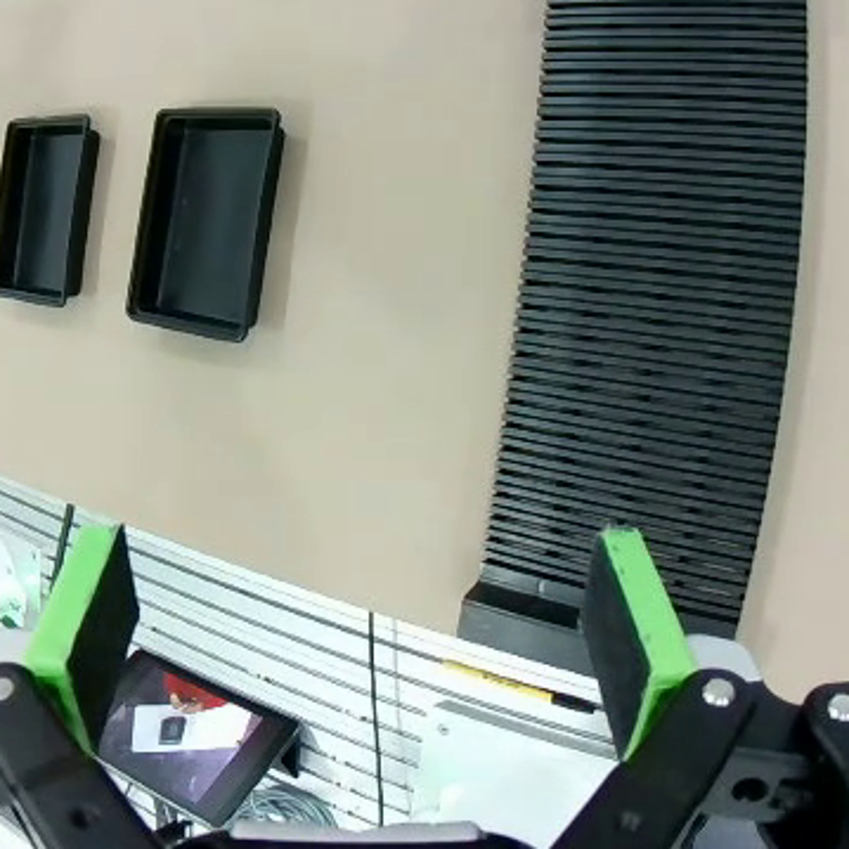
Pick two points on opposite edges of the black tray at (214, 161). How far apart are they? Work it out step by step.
Real size: about 19.0 cm
Edge pixels: (189, 332), (221, 110)
Size in the image = sqrt((221 - 189)^2 + (332 - 110)^2) = 224 px
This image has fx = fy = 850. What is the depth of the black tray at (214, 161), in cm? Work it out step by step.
Depth = focal length * real size / size in the image = 850 * 19.0 / 224 = 72.1 cm
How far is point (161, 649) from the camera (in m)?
0.939
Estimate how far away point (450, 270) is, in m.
0.601
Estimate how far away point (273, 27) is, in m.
0.699
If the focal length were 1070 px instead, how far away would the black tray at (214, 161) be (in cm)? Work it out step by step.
Depth = focal length * real size / size in the image = 1070 * 19.0 / 224 = 90.8 cm
